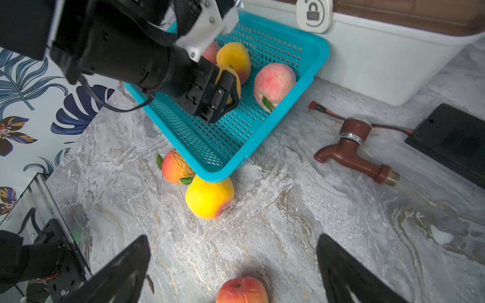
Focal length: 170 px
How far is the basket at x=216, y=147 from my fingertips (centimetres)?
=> 27.9 cm
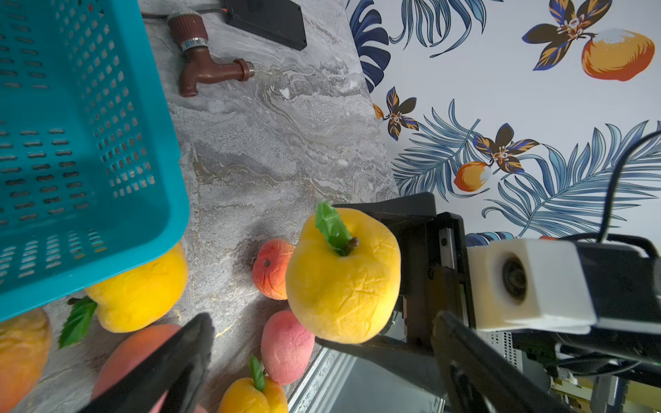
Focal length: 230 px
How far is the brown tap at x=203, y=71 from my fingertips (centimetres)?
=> 30.0 cm
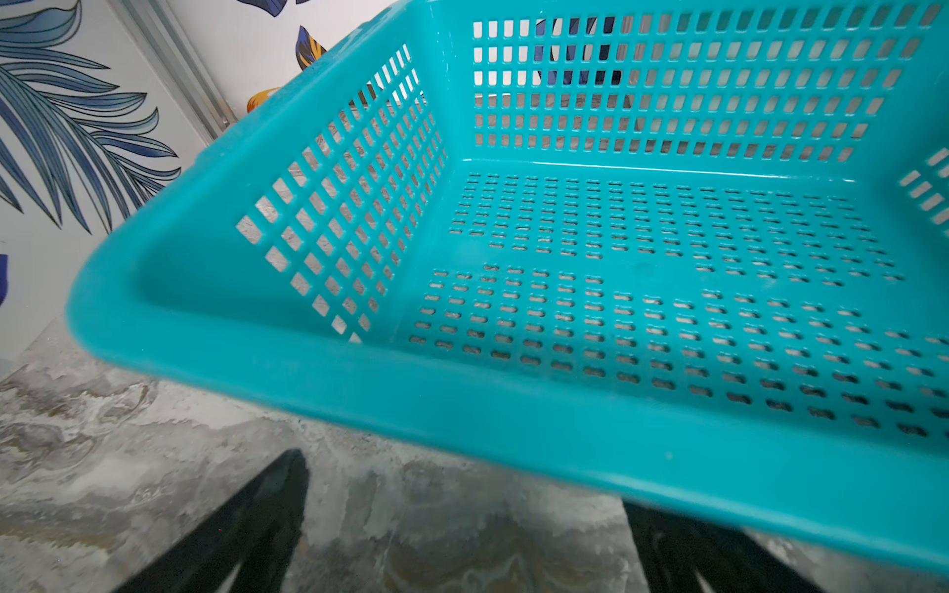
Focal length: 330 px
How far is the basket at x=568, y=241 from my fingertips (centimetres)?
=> 15.0 cm
